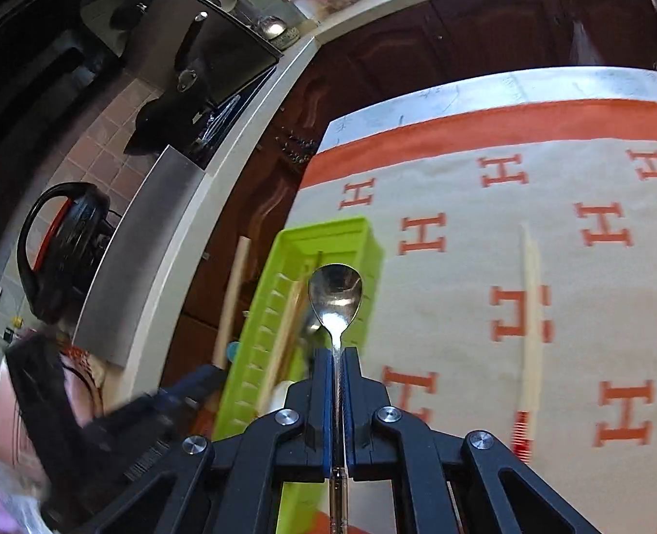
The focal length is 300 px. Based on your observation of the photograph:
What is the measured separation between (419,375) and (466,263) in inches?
3.96

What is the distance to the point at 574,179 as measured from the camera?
0.20 meters

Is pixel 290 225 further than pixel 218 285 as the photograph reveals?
No

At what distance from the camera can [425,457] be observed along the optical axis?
0.06 metres

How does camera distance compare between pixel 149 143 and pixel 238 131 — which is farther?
pixel 149 143

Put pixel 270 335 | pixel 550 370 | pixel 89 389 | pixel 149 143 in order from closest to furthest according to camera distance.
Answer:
pixel 550 370 < pixel 270 335 < pixel 89 389 < pixel 149 143

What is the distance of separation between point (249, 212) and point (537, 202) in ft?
1.45

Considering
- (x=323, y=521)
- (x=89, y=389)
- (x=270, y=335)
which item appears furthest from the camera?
(x=89, y=389)

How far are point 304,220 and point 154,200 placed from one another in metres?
0.24

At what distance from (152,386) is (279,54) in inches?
34.61

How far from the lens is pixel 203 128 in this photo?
65.9 centimetres

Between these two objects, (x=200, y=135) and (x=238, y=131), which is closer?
(x=238, y=131)

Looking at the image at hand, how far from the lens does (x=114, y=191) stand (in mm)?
735

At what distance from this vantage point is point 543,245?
195mm

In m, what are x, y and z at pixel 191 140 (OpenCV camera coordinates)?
(-0.345, -0.325, 0.648)

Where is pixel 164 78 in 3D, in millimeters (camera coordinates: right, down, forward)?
(-580, -680, 782)

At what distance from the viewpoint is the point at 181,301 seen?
0.37 meters

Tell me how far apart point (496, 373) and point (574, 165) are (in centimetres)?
21.1

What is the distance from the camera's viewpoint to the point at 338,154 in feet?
1.40

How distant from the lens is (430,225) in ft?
0.90

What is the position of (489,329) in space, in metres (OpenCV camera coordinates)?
(0.120, 0.045, 0.195)

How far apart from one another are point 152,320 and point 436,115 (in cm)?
46.9

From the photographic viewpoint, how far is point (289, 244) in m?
0.33
